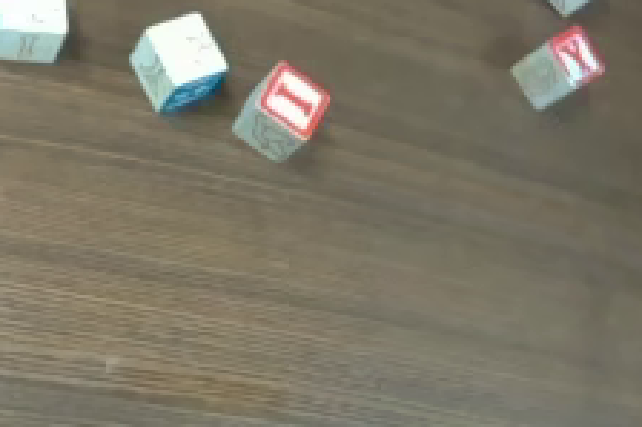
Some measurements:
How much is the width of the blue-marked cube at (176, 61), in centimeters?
Approx. 3.8 cm

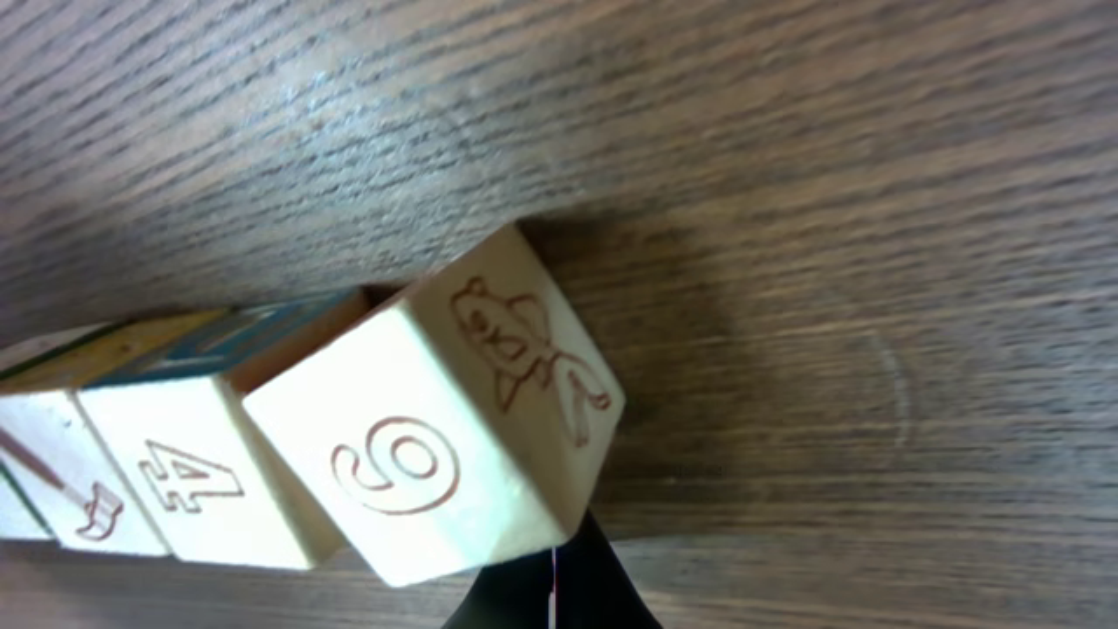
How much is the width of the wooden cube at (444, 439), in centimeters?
Approx. 3.9 cm

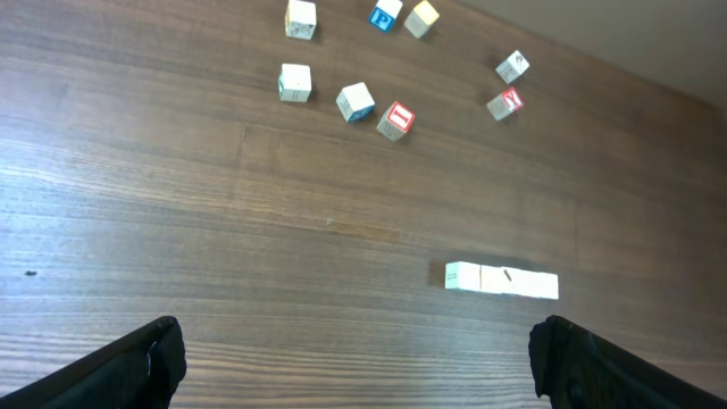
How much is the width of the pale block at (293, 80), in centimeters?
Approx. 3.5 cm

